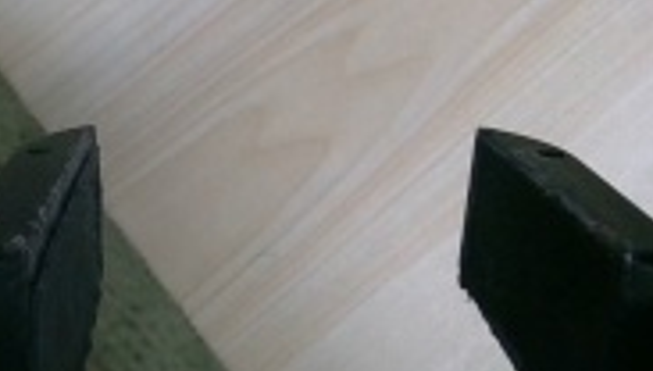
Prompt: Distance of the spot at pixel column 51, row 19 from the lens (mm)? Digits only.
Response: 240

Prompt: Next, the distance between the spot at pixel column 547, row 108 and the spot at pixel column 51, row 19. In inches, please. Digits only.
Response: 6.4

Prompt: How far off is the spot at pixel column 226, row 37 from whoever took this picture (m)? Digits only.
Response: 0.246

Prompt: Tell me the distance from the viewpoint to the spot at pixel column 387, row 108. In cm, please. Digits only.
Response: 25.3

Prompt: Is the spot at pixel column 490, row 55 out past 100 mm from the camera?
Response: Yes.

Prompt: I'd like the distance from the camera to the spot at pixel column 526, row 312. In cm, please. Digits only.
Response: 9.5

